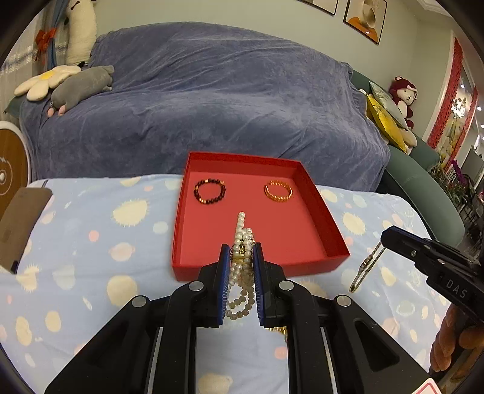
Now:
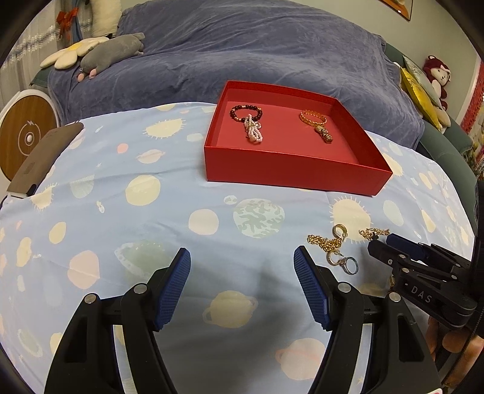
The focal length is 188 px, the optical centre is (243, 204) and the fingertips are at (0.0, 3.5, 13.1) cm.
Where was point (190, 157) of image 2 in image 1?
[159, 254]
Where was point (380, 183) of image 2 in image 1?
[337, 264]
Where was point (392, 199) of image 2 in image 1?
[352, 267]
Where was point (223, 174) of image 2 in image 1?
[191, 277]
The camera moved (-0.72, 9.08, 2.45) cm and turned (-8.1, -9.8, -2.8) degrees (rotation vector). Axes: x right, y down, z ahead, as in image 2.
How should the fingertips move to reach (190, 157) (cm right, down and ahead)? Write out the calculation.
Match in image 1: (159, 254)
Lens distortion: too large to triangulate
Estimated depth ≈ 23.5 cm
Right of the camera ≈ -6.9 cm
Down from the camera ≈ -6.1 cm
From the fingertips = (right, down, depth) − fingertips = (-6.9, -6.1, 23.5) − (0.0, 3.5, 13.1) = (-6.9, -9.6, 10.4) cm
Would closing now pinch that exact spot? no
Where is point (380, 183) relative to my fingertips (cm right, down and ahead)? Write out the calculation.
Match in image 1: (337, 264)
Lens distortion: too large to triangulate
Estimated depth ≈ 20.4 cm
Right of the camera ≈ 18.5 cm
Down from the camera ≈ -2.7 cm
From the fingertips = (right, down, depth) − fingertips = (18.5, -2.7, 20.4) − (0.0, 3.5, 13.1) = (18.5, -6.2, 7.3) cm
Would closing now pinch that exact spot? no
